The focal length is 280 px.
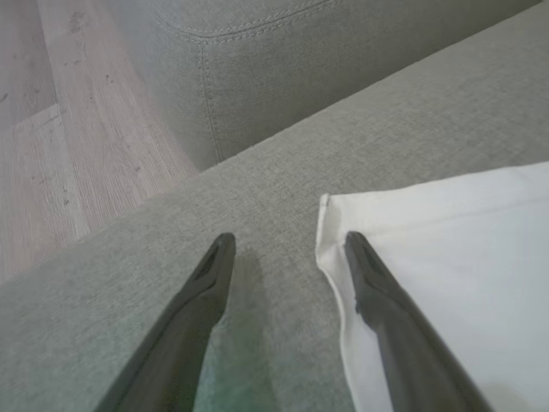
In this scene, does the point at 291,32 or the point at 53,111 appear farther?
the point at 53,111

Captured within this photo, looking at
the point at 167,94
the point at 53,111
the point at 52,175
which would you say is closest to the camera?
the point at 167,94

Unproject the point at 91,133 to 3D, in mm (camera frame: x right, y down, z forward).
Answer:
(-429, -171, 675)

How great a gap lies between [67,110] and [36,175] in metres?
0.195

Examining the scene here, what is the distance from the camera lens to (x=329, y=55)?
0.261m

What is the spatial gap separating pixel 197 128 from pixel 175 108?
0.035 meters

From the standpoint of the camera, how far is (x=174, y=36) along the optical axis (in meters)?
0.254

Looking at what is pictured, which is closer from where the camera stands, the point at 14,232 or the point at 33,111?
the point at 14,232

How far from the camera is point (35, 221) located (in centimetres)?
58.1

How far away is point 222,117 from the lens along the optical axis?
27.4 cm

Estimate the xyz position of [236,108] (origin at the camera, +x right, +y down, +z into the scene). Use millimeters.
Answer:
(-35, -91, 268)

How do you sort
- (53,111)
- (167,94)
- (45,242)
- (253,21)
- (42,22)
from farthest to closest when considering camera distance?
1. (42,22)
2. (53,111)
3. (45,242)
4. (167,94)
5. (253,21)

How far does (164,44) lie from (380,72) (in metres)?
0.212

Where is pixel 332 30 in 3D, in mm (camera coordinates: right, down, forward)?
(52, -157, 252)

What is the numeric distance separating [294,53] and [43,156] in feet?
2.259

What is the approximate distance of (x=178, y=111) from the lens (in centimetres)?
29.8

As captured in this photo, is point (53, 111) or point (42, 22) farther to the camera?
point (42, 22)

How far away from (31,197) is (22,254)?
133mm

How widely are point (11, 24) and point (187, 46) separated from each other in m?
1.213

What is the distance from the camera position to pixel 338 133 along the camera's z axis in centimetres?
14.5

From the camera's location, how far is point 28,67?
2.749 feet

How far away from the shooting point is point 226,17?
23.7 centimetres

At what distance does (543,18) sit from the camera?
16.8cm
